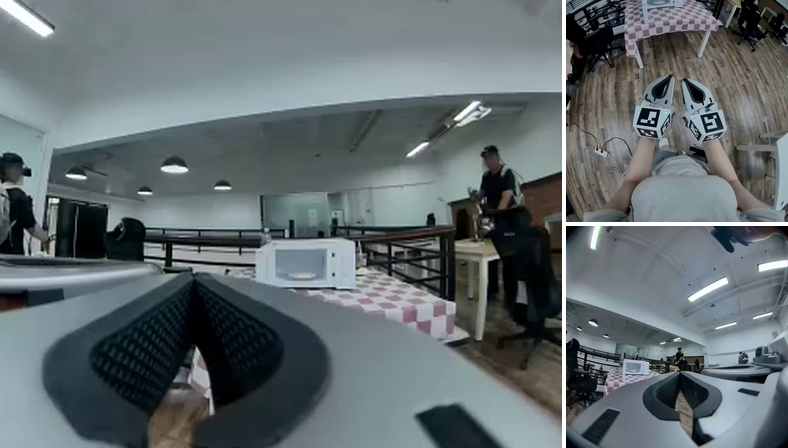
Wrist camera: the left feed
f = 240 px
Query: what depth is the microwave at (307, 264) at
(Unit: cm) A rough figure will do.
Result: 145 cm
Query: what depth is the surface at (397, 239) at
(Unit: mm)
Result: 2058 mm
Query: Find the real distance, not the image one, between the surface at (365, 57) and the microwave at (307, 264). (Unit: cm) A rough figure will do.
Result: 205 cm
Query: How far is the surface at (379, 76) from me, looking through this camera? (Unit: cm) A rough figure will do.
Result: 203 cm
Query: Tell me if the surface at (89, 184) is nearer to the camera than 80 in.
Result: No
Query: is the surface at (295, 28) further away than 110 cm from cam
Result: Yes
